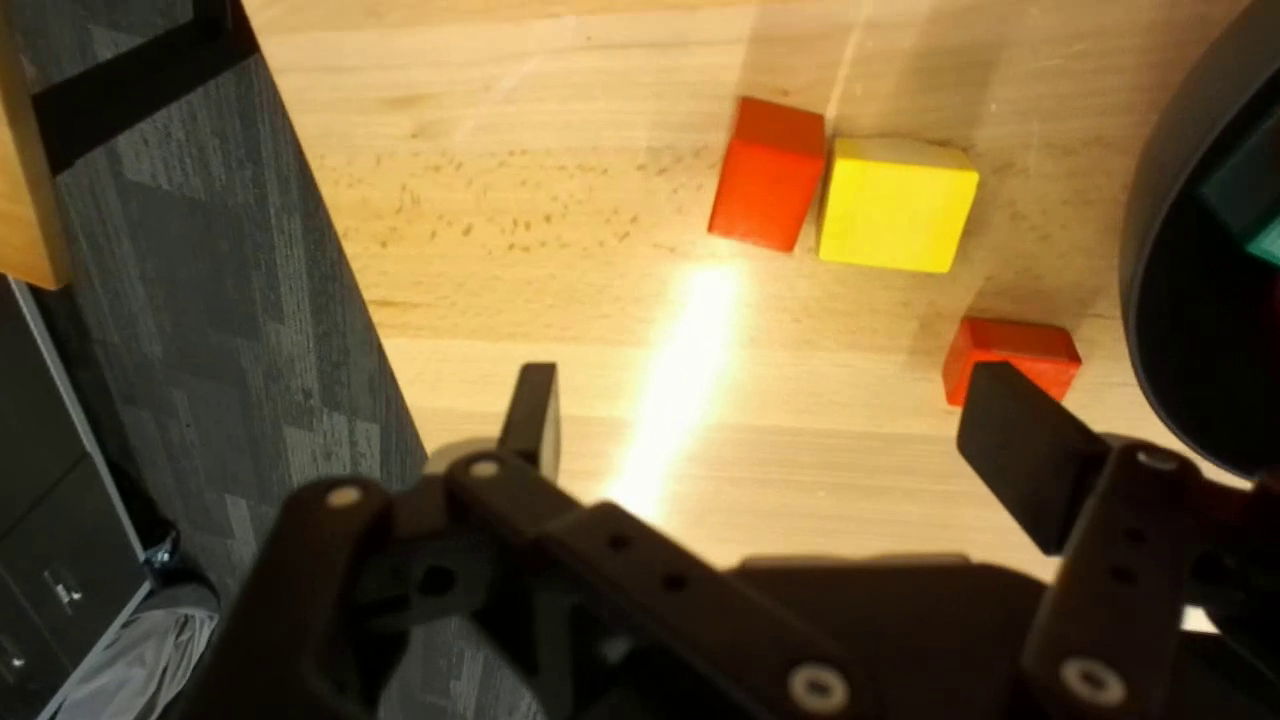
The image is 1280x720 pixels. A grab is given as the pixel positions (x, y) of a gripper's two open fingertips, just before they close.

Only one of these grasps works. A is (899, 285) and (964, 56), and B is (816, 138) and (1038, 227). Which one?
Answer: A

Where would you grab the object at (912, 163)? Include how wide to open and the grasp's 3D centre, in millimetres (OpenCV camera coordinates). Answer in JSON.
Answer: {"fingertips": [[887, 271], [890, 65]], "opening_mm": 69, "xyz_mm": [77, -58, 231]}

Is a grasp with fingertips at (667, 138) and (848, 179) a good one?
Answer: No

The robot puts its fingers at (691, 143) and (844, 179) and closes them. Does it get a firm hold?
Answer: No

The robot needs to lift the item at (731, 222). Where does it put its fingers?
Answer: [[730, 249], [801, 50]]

